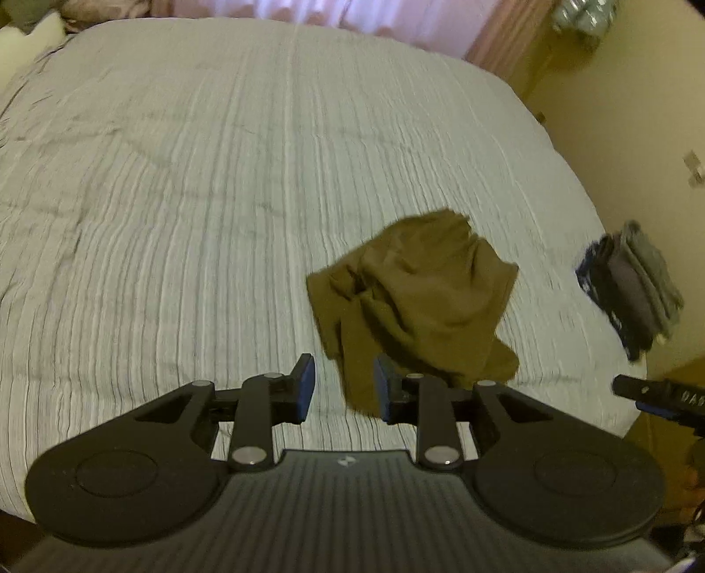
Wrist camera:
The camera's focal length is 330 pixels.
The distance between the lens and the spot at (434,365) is 36.7 cm.
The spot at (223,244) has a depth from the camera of 43.2 cm.
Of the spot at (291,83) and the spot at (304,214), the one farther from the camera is the spot at (291,83).
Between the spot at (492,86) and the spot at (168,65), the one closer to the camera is the spot at (168,65).
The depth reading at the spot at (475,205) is 64.7 cm.
